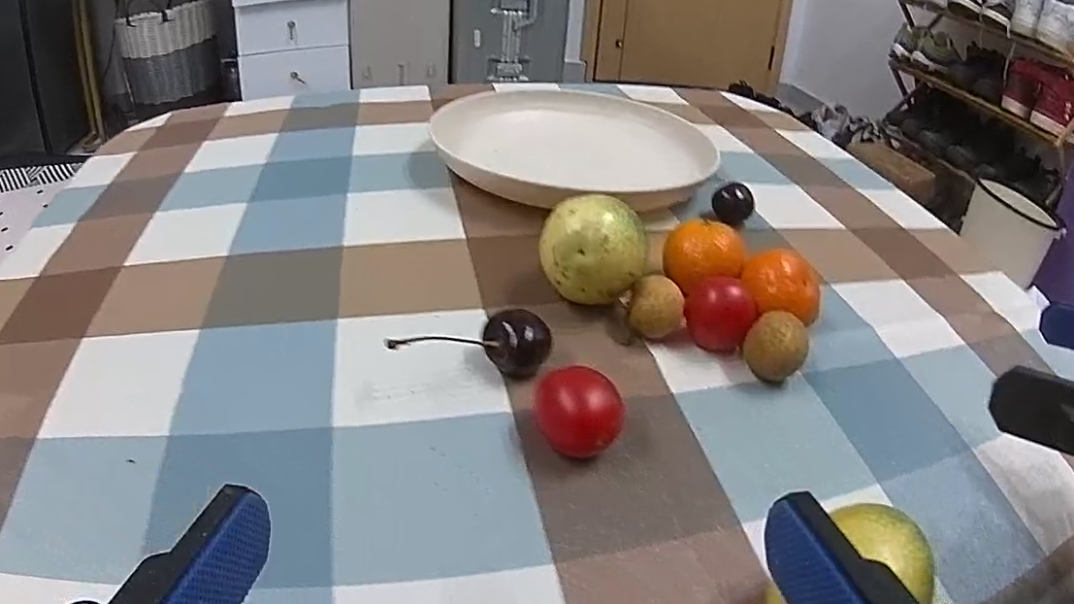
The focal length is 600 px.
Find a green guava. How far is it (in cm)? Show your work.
Position in the image: (592, 250)
Endpoints: (593, 194), (593, 306)
Apparent size = 306 - 194 = 112 px
True size ~ 4.8 cm
Distance from the camera = focal length * true size / apparent size = 600 * 4.8 / 112 = 25.7 cm
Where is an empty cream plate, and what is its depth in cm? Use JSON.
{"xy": [574, 148], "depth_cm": 43.1}
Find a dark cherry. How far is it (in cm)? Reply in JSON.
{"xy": [732, 203], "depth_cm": 34.6}
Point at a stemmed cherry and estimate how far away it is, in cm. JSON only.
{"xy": [516, 342], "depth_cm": 22.6}
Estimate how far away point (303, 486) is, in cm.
18.8
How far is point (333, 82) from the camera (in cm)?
167.7
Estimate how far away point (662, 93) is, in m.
0.59
